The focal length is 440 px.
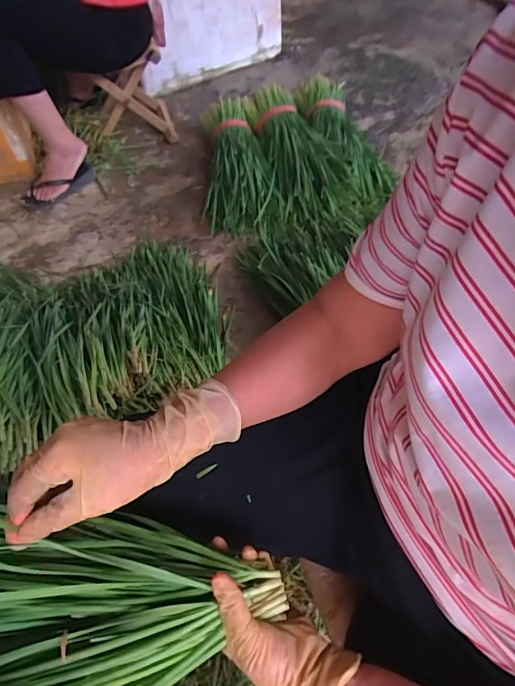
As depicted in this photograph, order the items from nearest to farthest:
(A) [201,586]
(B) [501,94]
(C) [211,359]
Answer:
1. (B) [501,94]
2. (A) [201,586]
3. (C) [211,359]

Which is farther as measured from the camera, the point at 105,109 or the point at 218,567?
the point at 105,109

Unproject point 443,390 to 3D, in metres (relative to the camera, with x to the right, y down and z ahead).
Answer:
(0.099, 0.025, 0.232)

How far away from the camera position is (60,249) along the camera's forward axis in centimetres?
107.7

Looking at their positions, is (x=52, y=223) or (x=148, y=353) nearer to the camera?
(x=148, y=353)

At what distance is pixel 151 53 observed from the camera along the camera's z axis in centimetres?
119.8

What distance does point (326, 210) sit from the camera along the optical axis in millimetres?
1090

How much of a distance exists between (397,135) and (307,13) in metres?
1.030

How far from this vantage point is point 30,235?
3.602 ft

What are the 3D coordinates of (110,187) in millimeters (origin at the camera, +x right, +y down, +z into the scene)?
(-408, -433, 1211)

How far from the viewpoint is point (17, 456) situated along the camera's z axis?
0.521m

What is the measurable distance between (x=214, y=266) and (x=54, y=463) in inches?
31.32

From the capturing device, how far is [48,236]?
109.3 cm

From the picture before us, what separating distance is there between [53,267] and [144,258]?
21.9cm

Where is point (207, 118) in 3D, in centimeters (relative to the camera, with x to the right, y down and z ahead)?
(-13.7, -62.0, 120.7)

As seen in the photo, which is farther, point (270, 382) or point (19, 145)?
point (19, 145)

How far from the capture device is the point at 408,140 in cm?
135.0

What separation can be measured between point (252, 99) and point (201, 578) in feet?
3.962

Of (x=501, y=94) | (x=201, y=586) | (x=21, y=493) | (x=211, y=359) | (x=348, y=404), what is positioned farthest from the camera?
(x=211, y=359)

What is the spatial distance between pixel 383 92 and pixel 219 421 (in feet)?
5.056

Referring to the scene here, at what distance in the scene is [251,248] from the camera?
1.059m

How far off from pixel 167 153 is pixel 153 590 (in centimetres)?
124.9

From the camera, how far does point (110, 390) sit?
0.591 metres
